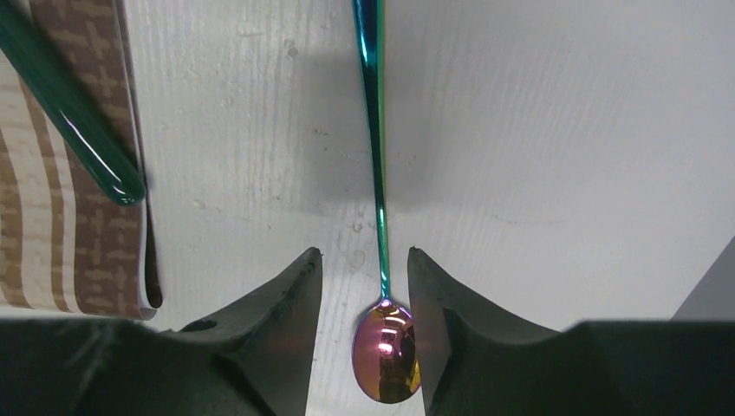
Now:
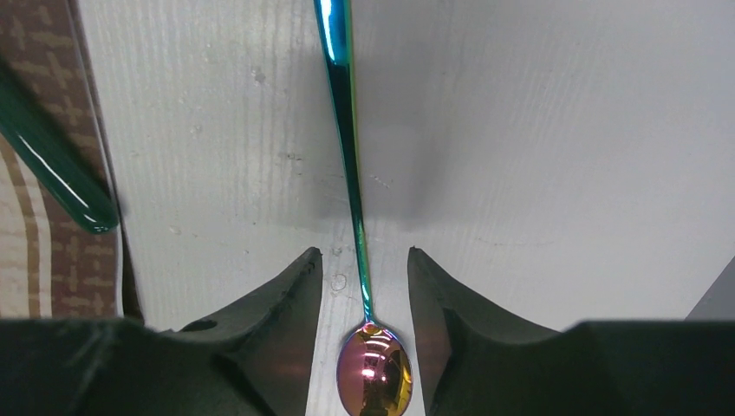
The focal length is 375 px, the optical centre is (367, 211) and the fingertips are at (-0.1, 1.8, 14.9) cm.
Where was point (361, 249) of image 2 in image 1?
[382, 226]
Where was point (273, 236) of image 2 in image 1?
[295, 211]
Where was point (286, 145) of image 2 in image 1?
[314, 119]
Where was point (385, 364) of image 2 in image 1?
[401, 339]
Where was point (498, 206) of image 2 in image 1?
[514, 184]
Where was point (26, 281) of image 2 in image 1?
[49, 254]
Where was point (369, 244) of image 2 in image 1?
[390, 221]
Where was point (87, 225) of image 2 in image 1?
[116, 198]
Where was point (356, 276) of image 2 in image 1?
[375, 253]
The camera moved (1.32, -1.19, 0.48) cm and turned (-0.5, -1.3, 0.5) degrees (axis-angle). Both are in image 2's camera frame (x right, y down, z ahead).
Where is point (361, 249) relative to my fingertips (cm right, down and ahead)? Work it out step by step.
Same point in image 1: (382, 226)
Lens distortion: small
With the camera's turn undone = (382, 226) rotated by (0.5, 1.3, -0.5) degrees = (391, 223)
Disparity in x = 391 - 361 = 30 px
Pixels from centre = 391 - 367 = 24 px
Depth = (focal length · move right - pixels from centre · move ahead) / disparity = (375 · 1.32 - 24 · 0.48) / 30 = (495 - 11.52) / 30 = 483.48 / 30 = 16.1 cm
Right of the camera = (x - centre x) · depth / focal length = (361 - 367) · 16.1 / 375 = -0.3 cm
Down from the camera = (y - centre y) · depth / focal length = (249 - 211) · 16.1 / 375 = 1.6 cm
From the fingertips = (right, down, depth) - fingertips = (-0.3, 1.6, 16.1) - (-0.1, 1.8, 14.9) = (-0.2, -0.2, 1.2) cm
Between the fingers? maybe
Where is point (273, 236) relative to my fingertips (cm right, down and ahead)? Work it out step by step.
Same point in image 1: (295, 211)
Lens distortion: small
With the camera's turn undone = (295, 211) rotated by (0.5, 1.3, -0.5) degrees = (304, 208)
Disparity in x = 304 - 273 = 31 px
Pixels from centre = 304 - 367 = -63 px
Depth = (focal length · move right - pixels from centre · move ahead) / disparity = (375 · 1.32 - (-63) · 0.48) / 31 = (495 - (-30.24)) / 31 = 525.24 / 31 = 16.9 cm
Right of the camera = (x - centre x) · depth / focal length = (273 - 367) · 16.9 / 375 = -4.2 cm
Down from the camera = (y - centre y) · depth / focal length = (236 - 211) · 16.9 / 375 = 1.1 cm
From the fingertips = (right, down, depth) - fingertips = (-4.2, 1.1, 16.9) - (-0.1, 1.8, 14.9) = (-4.1, -0.7, 2.0) cm
Between the fingers? no
